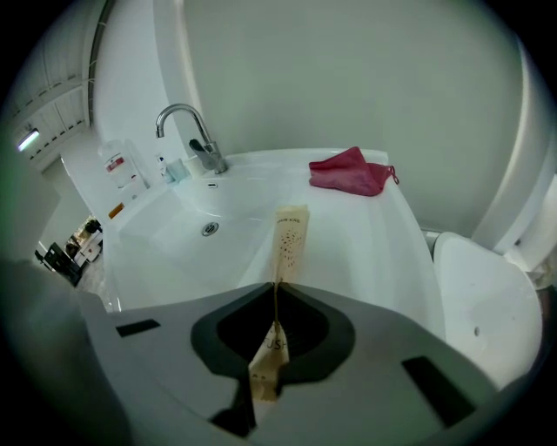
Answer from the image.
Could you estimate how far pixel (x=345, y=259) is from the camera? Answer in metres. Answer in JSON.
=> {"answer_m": 0.138}
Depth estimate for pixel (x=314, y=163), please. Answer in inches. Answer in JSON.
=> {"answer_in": 12.8}
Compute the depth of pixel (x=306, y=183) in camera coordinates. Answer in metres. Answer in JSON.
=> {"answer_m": 0.304}
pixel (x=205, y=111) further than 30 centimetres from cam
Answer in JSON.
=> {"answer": true}
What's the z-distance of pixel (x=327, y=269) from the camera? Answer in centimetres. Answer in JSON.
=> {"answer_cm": 13.3}
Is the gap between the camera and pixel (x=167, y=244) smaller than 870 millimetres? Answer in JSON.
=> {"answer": true}
